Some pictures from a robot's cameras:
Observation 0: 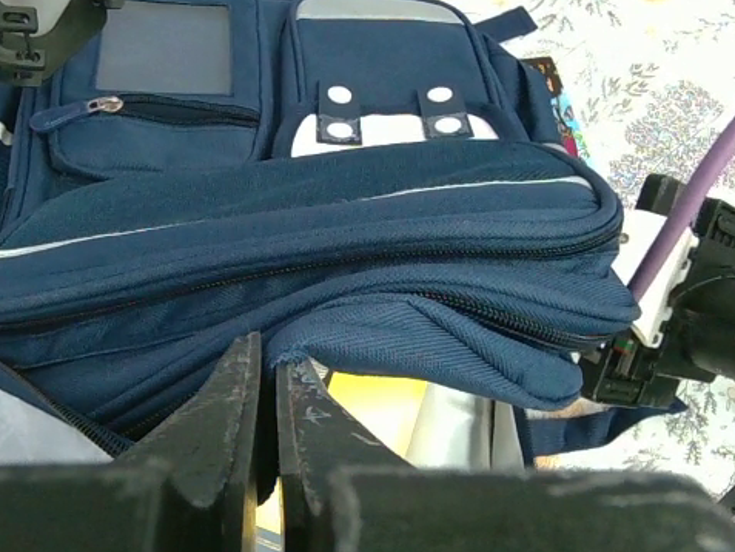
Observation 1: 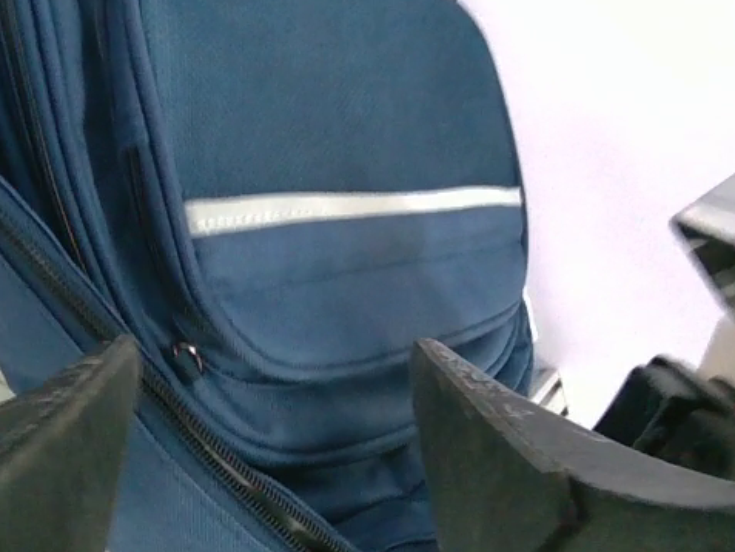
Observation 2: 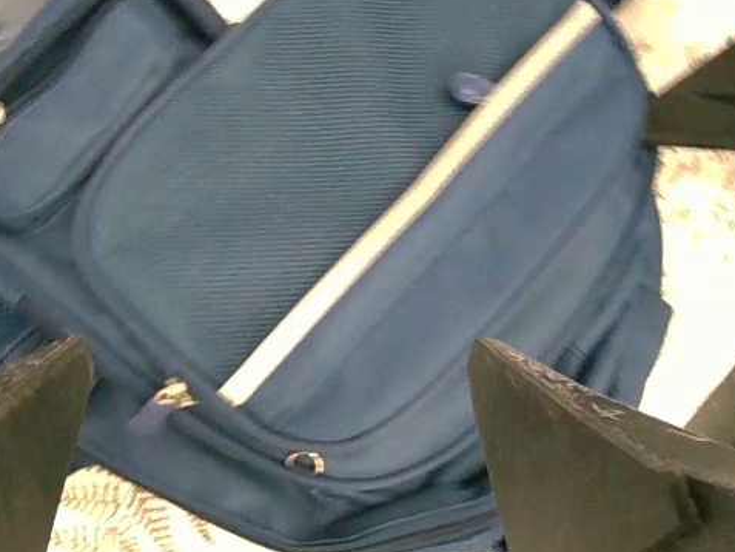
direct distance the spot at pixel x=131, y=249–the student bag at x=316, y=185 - 3.0in
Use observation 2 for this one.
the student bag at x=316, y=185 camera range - 10.3in
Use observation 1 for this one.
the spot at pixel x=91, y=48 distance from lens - 6.9in
